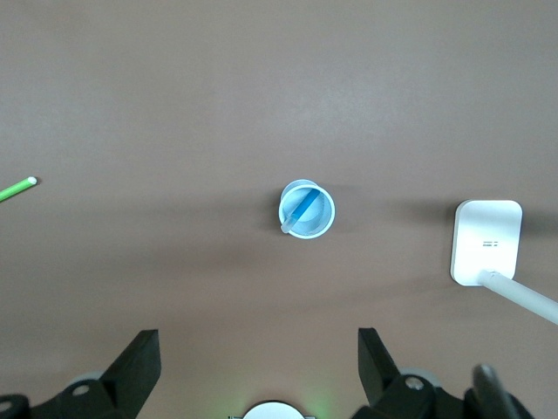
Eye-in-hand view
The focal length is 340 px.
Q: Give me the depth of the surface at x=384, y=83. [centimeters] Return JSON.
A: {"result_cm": 59.9}
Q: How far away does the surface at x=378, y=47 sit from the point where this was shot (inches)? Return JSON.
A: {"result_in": 23.2}
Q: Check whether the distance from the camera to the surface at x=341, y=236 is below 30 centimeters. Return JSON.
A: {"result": false}
